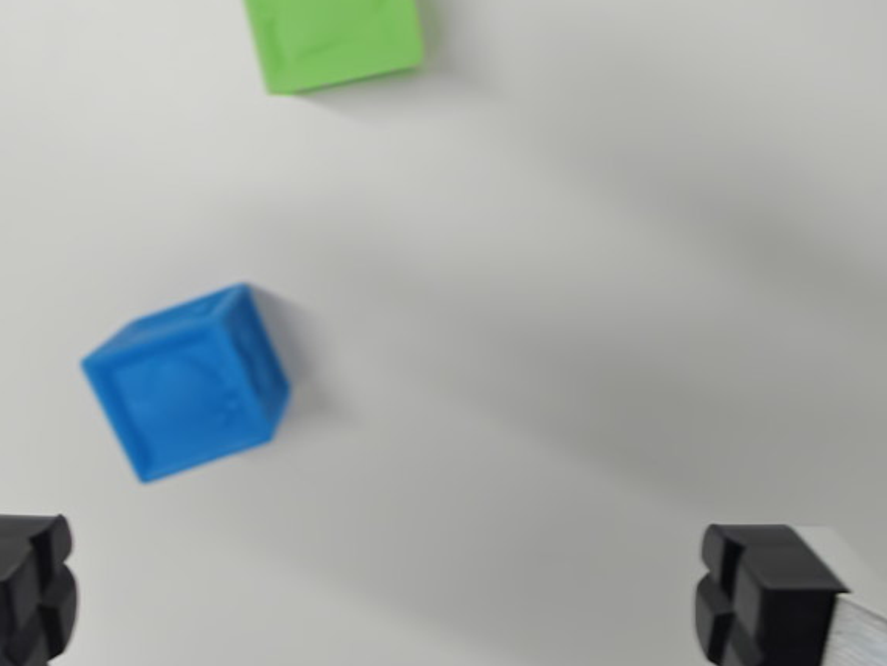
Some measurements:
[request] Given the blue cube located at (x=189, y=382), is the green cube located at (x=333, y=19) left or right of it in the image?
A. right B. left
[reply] A. right
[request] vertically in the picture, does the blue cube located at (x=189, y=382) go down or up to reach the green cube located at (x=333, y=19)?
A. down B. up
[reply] B. up
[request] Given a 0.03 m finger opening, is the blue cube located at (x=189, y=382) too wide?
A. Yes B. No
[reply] A. Yes
